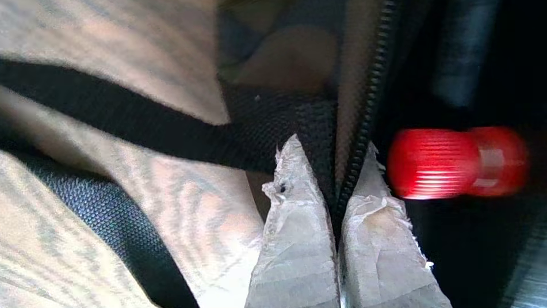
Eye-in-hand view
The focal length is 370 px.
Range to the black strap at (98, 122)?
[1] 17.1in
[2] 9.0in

[2]

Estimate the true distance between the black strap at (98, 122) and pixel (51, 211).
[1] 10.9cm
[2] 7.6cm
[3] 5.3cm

[2]

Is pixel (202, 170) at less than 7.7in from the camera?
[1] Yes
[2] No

[2]

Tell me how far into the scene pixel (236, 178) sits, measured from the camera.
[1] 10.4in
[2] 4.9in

[1]

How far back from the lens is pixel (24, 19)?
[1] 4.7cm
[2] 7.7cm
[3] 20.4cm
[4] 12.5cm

[3]

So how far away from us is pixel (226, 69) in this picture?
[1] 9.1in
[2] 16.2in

[1]

